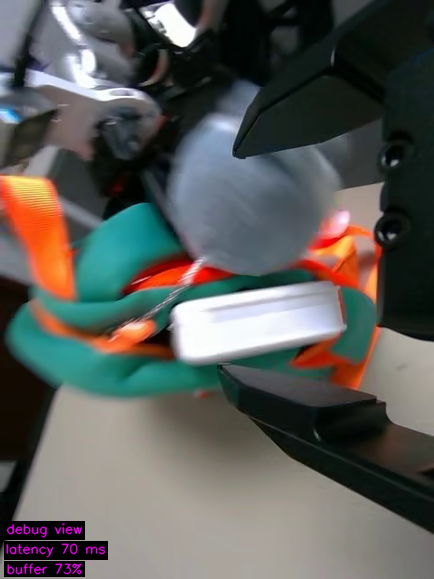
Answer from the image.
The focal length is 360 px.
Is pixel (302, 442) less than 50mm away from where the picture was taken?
No
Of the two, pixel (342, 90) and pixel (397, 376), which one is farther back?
Pixel (397, 376)
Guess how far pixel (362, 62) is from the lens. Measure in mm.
80mm
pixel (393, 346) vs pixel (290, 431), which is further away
Pixel (393, 346)
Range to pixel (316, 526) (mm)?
303mm
